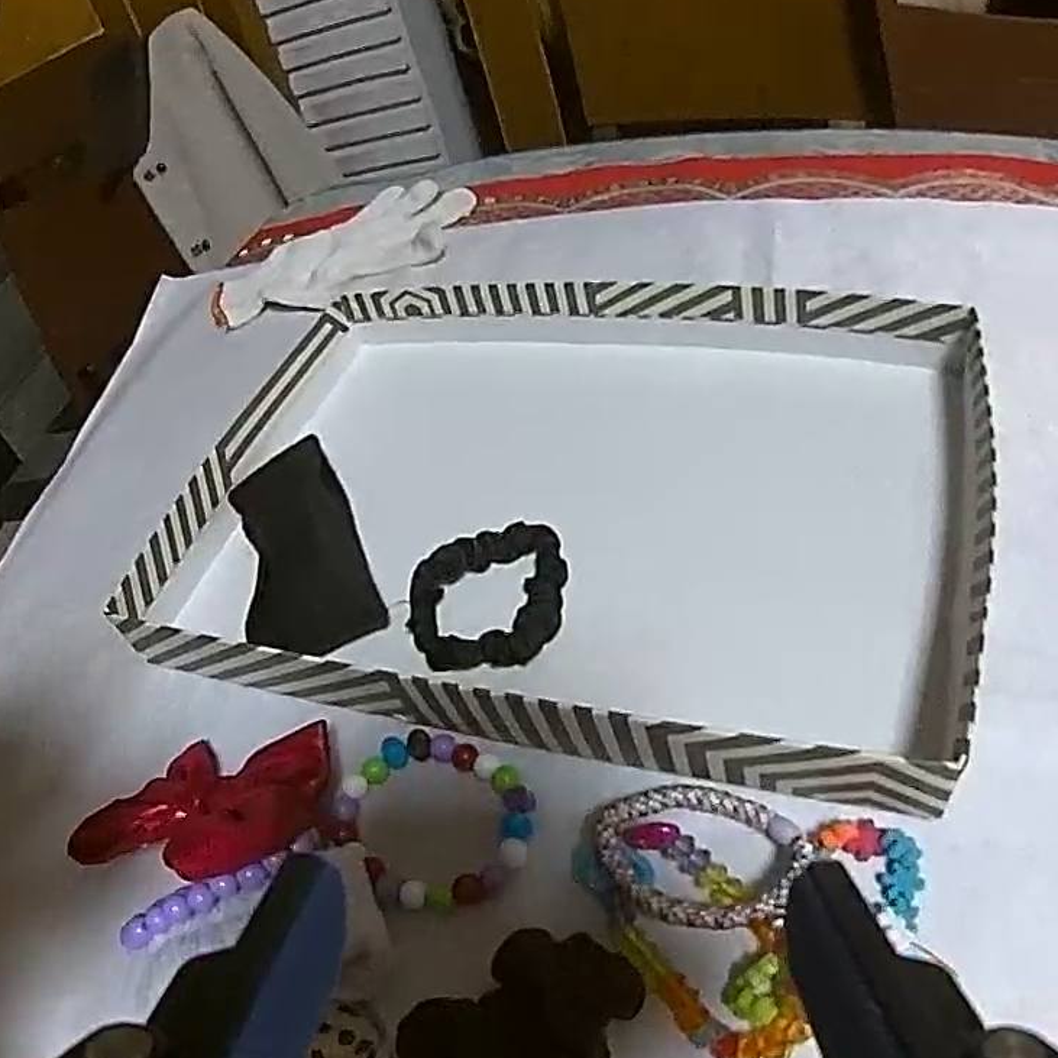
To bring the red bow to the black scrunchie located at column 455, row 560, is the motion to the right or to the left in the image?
right
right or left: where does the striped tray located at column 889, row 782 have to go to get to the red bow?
left
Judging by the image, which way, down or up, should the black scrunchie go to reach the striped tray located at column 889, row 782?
down
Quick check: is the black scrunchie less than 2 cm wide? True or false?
false
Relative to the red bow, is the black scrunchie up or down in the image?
up
